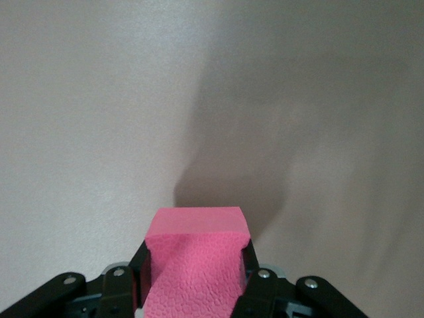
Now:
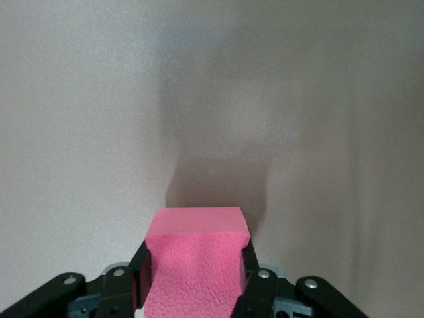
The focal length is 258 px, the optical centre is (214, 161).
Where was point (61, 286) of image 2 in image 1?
on the gripper
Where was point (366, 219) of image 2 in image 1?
[391, 262]
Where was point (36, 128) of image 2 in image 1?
[116, 99]
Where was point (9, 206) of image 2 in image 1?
[68, 165]
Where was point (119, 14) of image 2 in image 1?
[225, 14]
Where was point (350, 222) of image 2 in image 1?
[376, 261]
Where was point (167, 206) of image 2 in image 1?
[215, 203]
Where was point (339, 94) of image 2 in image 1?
[402, 142]
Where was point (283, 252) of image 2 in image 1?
[307, 272]
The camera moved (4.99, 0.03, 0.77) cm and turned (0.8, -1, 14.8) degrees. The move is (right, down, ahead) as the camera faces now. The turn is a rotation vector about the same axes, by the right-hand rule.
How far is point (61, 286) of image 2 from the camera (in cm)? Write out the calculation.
Match in image 1: it moves with the camera, so can't triangulate
Depth by eye ~ 10.3 cm
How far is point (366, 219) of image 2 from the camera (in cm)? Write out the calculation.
Match in image 1: (391, 262)
Lens distortion: small
Without the rotation = (391, 262) rotated by (-0.8, 1, -14.8) degrees = (419, 217)
Disparity in x = 419 - 366 = 53 px
Pixels from centre = 419 - 214 = 205 px
Depth = (focal length * move right - pixels from centre * move ahead) / disparity = (258 * 4.99 - 205 * 0.77) / 53 = (1287.42 - 157.85) / 53 = 1129.57 / 53 = 21.3 cm
